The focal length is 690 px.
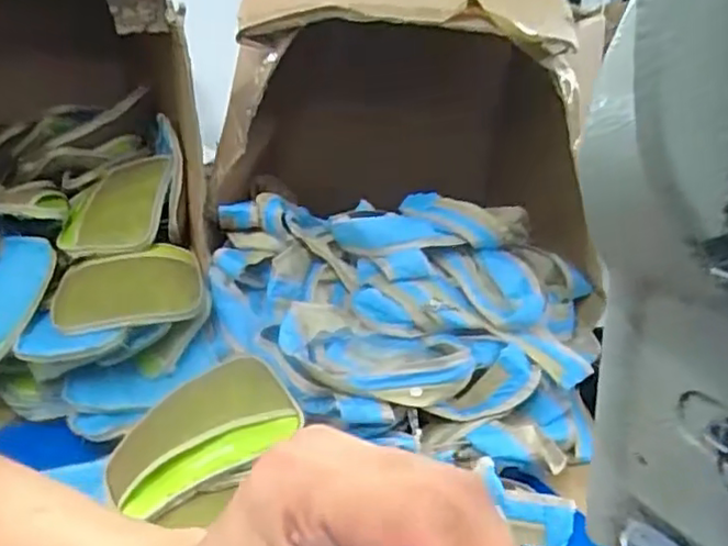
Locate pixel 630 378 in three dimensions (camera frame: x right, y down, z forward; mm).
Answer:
(63, 25, 169)

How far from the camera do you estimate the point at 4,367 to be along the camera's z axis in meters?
0.87

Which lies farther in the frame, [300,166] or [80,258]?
[300,166]

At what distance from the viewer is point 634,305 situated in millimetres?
162

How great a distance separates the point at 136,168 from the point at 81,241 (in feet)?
0.49

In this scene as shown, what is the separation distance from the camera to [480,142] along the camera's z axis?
1.41 meters

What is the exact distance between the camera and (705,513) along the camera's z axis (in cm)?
15.8

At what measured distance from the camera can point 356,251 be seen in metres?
0.87

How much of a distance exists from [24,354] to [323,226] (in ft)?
1.30

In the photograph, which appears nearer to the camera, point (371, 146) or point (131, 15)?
point (131, 15)

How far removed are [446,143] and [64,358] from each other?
0.89 metres

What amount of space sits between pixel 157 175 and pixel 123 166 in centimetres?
9.9

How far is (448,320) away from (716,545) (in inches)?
25.23

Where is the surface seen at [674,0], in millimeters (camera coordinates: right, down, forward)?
(45, -40, 105)

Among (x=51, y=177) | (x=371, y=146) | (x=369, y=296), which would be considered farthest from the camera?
(x=371, y=146)

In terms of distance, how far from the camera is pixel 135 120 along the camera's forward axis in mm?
1070

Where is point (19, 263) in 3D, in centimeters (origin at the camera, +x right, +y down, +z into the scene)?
(-45.2, -1.3, 87.7)

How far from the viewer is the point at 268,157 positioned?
4.726 ft

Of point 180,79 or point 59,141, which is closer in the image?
point 180,79

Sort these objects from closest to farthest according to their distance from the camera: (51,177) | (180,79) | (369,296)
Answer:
(369,296) → (180,79) → (51,177)

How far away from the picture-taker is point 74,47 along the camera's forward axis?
1.14 meters

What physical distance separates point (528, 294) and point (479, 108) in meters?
0.64

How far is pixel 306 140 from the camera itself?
143.0 cm
